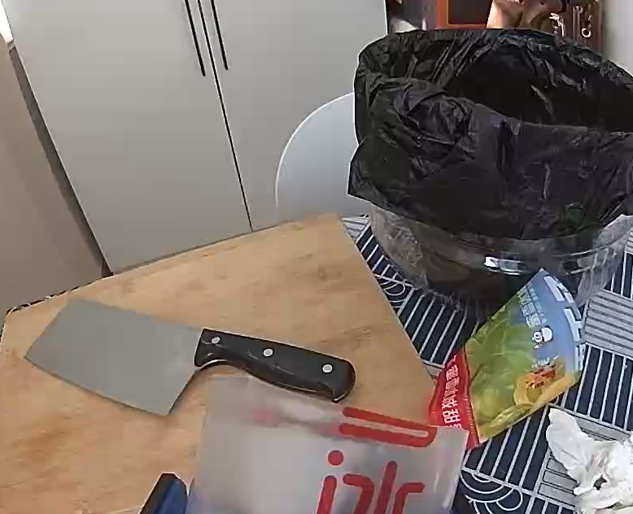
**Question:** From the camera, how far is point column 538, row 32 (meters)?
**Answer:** 0.411 m.

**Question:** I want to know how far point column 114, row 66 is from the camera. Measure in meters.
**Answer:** 1.205 m.

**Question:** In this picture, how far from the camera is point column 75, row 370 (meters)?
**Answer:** 0.370 m.

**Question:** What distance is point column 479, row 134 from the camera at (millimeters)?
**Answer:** 263 mm.

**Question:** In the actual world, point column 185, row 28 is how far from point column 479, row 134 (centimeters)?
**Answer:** 116.4 cm.

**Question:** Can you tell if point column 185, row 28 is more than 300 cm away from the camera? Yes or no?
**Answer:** No.

